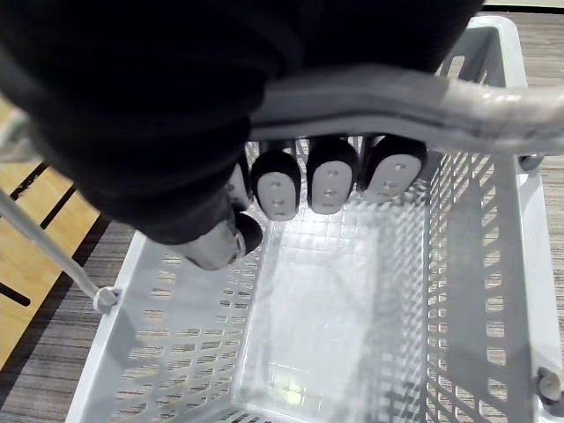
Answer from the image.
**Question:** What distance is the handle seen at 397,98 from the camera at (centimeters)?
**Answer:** 6.4 cm.

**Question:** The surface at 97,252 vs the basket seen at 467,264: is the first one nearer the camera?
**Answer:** Nope.

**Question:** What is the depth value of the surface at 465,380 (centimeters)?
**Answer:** 18.0 cm.

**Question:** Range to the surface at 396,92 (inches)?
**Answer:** 2.5 in.

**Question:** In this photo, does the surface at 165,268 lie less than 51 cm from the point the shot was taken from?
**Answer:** Yep.

